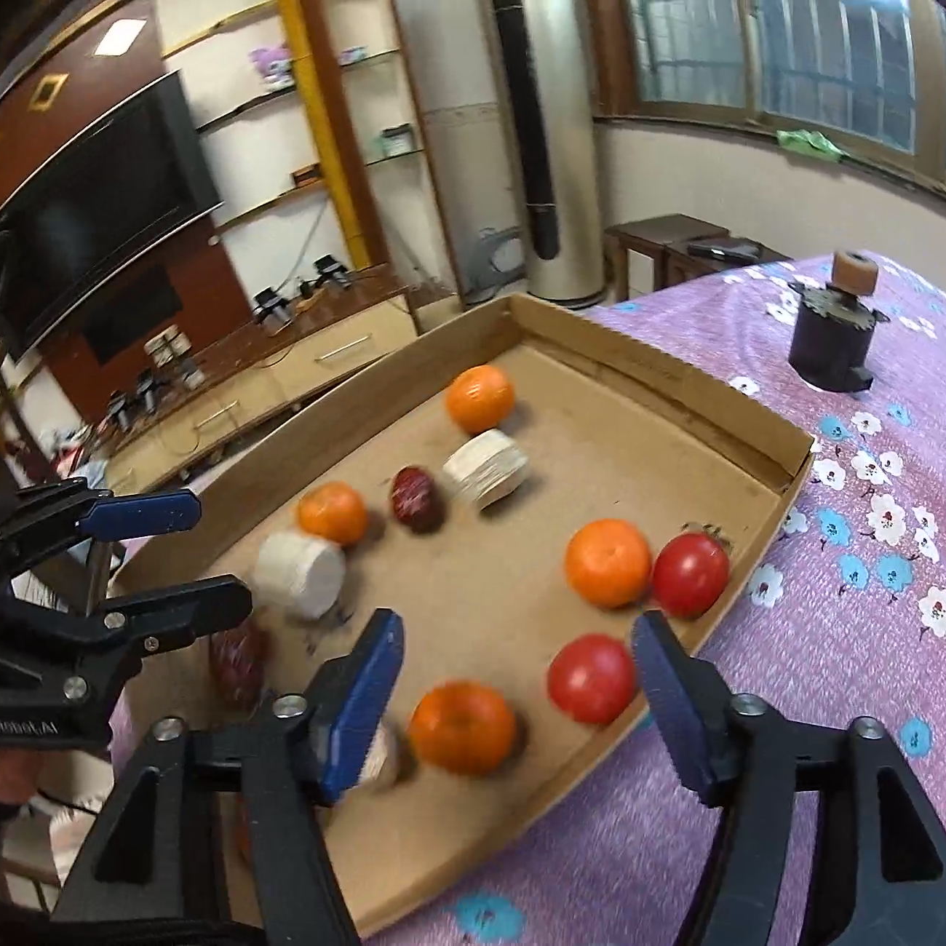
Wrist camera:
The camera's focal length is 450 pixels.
> What's the depth of the box in this frame? (Unit: mm) Leave out the unit.
231
> What's the depth of the orange @ (606, 557) in this frame? (Unit: mm) Leave out the unit.
161
> What's the depth of the red tomato @ (590, 674) in this frame? (Unit: mm) Leave out the unit.
135
> will need to grip the orange @ (606, 557), how wide is it
(Unit: mm) Leave out the unit.
33
> Could you work out the distance between the box @ (622, 431) and the orange @ (606, 557)? (Unit: mm) Leave out the unit.
93
